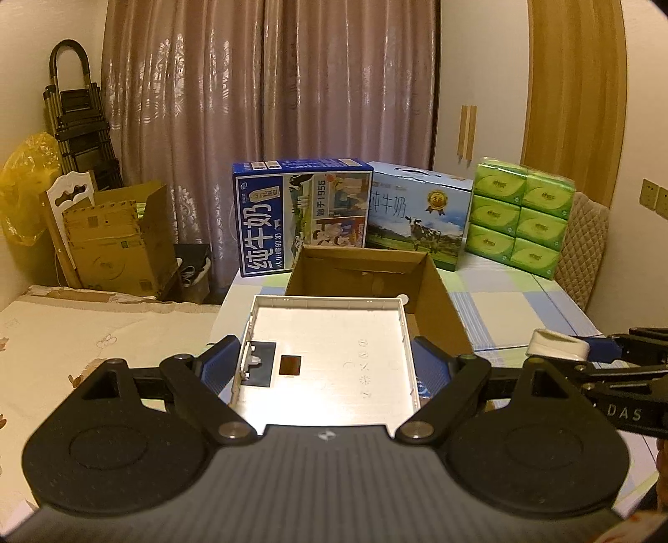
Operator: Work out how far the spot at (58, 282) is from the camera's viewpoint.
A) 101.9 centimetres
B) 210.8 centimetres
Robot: A) 101.9 centimetres
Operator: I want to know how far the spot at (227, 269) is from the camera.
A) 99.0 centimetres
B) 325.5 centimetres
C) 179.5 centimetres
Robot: C) 179.5 centimetres
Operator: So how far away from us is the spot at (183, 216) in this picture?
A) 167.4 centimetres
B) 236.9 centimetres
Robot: A) 167.4 centimetres
